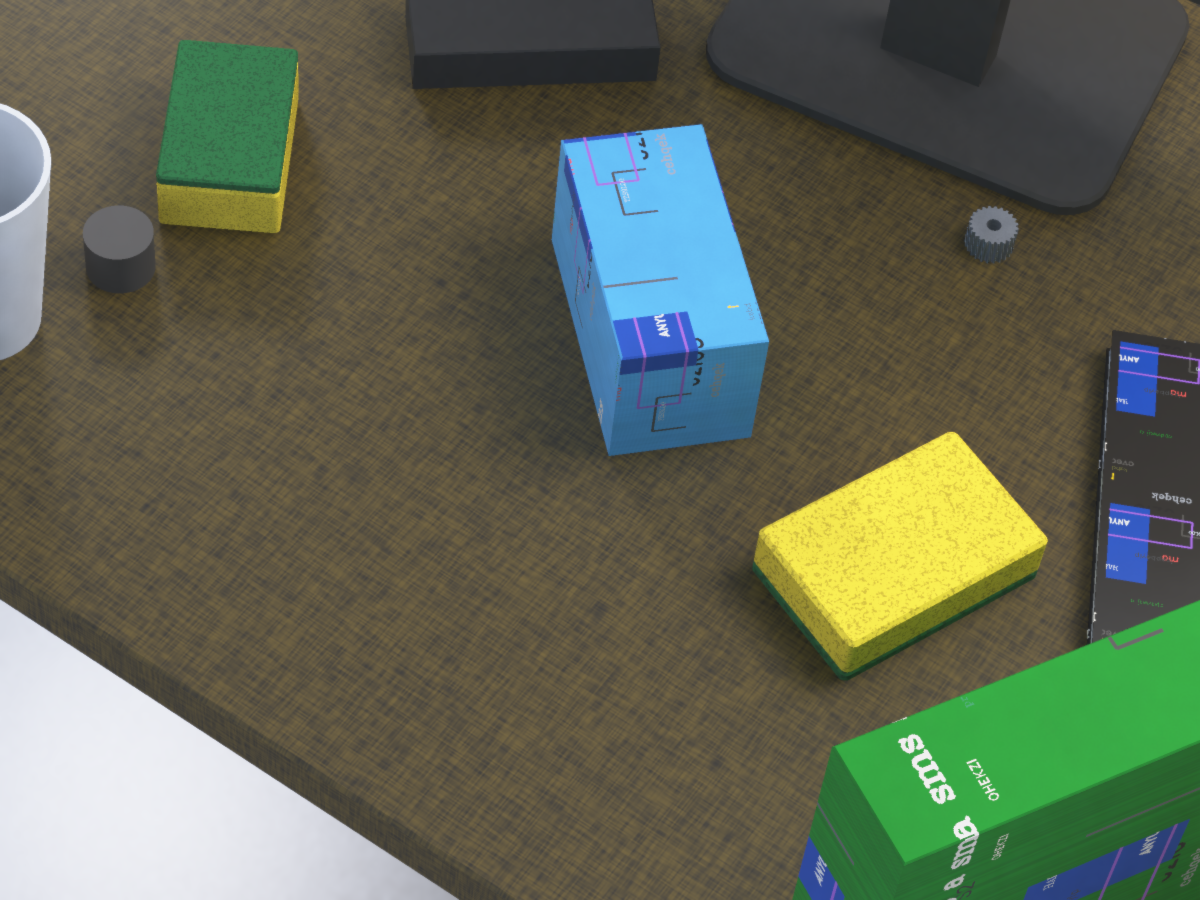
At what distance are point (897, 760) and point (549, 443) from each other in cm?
35.1

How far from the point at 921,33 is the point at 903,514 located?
0.300 metres

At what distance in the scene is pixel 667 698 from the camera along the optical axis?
4.622 feet

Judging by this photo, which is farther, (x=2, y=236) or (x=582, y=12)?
(x=582, y=12)

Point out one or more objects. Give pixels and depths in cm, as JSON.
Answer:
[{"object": "gear", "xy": [991, 234], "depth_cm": 156.2}, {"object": "box", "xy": [658, 290], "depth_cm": 144.8}]

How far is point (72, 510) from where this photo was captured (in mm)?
1444

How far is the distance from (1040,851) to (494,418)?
393mm

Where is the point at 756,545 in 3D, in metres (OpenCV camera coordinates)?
(0.072, 0.044, 1.461)

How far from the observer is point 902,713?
1413 mm

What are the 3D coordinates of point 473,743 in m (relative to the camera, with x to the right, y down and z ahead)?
(-0.055, 0.128, 1.388)

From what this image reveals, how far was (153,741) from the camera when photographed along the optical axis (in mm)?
2210

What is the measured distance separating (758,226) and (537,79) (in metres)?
0.140

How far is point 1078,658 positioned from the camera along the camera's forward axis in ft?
3.992

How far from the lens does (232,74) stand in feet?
5.112

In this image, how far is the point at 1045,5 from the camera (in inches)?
65.51

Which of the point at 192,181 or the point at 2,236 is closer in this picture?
the point at 2,236

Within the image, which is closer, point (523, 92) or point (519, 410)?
point (519, 410)

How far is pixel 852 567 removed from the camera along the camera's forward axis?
1420 millimetres
